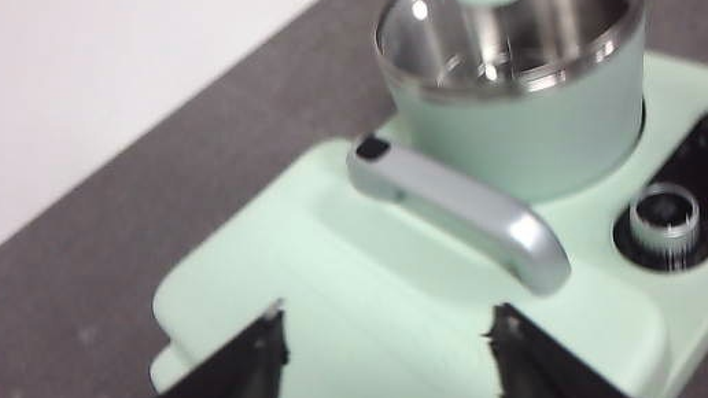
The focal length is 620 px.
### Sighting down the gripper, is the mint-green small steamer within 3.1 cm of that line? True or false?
false

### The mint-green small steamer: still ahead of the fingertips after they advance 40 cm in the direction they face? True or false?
false

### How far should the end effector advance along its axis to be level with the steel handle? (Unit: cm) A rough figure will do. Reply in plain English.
Close to 16 cm.

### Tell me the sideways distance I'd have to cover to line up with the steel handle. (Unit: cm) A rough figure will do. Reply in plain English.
Roughly 4 cm to the right for the steel handle.

